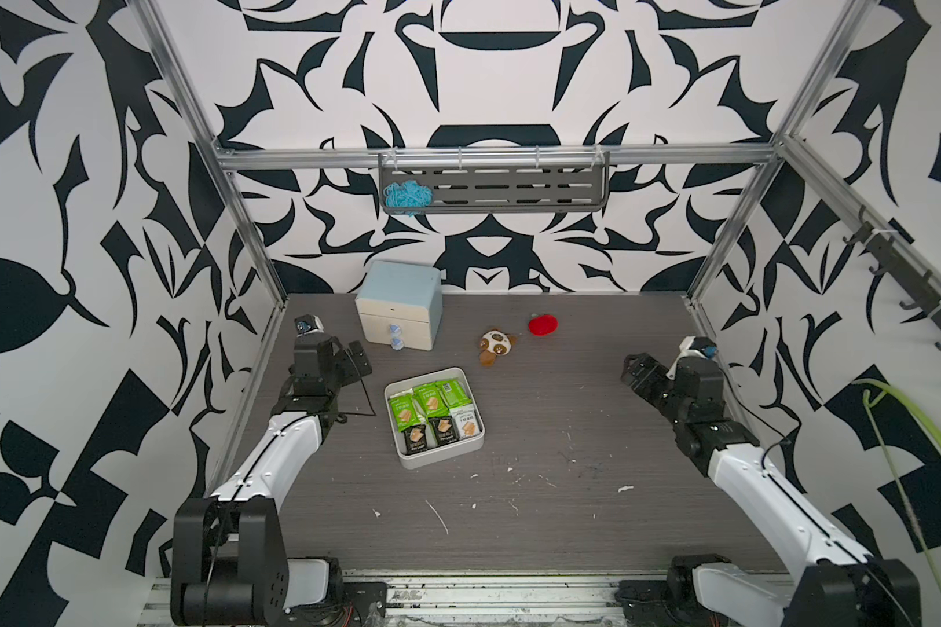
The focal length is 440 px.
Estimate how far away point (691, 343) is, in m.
0.76
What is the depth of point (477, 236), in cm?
110.6
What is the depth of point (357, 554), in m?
0.82
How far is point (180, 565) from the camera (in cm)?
42.1
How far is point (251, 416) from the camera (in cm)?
99.2
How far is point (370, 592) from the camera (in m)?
0.77
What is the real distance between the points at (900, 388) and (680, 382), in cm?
35.0
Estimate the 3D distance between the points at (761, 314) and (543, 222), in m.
0.55
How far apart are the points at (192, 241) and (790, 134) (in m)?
1.24
